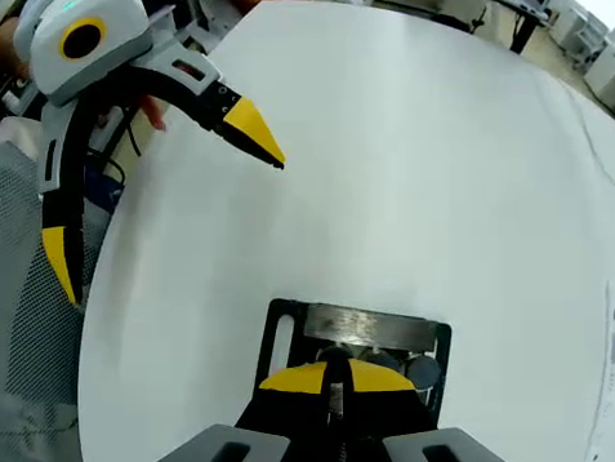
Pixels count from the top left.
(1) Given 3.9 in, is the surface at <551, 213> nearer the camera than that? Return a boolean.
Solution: false
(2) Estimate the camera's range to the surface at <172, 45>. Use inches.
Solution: That's 5.3 in.
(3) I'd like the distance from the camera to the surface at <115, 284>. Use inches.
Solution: It's roughly 7.9 in from the lens.
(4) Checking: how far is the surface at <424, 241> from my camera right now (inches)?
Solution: 8.2 in from the camera.
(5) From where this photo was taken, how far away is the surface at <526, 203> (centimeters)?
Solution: Somewhere near 22.0 cm.
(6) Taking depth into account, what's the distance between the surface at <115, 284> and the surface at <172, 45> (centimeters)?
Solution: approx 19.9 cm
